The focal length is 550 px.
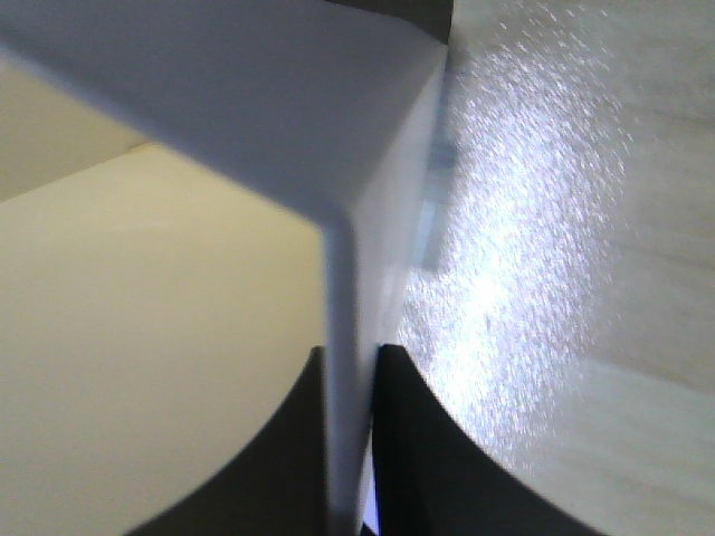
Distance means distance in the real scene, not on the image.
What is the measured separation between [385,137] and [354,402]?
4.6 centimetres

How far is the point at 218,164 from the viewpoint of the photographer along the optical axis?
6.0cm

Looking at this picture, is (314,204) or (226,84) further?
(314,204)

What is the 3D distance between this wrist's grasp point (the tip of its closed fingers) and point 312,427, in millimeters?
38

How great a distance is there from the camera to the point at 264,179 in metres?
0.11

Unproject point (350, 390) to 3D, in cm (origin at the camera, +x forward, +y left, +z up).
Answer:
(8.2, 0.1, -2.1)

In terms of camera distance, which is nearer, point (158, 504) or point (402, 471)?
point (402, 471)

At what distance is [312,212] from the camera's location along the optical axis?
0.351ft

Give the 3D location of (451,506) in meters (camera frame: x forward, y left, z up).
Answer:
(0.055, -0.009, -0.025)

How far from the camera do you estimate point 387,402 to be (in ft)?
0.24

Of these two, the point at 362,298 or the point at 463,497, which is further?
the point at 362,298

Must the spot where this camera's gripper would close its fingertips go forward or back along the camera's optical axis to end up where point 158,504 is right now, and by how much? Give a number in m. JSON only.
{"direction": "forward", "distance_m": 0.038}

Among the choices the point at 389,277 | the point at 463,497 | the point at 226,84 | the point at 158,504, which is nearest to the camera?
the point at 463,497

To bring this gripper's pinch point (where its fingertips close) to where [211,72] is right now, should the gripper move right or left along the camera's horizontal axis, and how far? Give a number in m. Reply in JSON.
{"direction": "left", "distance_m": 0.021}

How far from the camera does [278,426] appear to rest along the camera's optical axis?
0.08 metres

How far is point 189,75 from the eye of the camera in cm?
7.4

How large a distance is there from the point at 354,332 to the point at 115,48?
0.05 metres

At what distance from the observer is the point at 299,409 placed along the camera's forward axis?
89 mm

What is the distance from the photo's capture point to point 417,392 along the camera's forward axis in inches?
2.78

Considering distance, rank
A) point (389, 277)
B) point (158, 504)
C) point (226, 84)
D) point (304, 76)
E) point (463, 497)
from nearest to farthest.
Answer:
point (463, 497) → point (226, 84) → point (304, 76) → point (389, 277) → point (158, 504)

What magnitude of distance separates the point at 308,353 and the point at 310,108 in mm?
144

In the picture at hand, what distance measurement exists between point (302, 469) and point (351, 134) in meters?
0.07

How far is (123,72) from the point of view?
0.215 feet

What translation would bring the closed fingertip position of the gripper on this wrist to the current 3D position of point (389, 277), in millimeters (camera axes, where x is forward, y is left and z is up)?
(8, -7, 23)

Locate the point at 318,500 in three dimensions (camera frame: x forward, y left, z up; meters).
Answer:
(0.066, 0.005, -0.030)

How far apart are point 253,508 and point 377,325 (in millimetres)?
35

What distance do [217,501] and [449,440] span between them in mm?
27
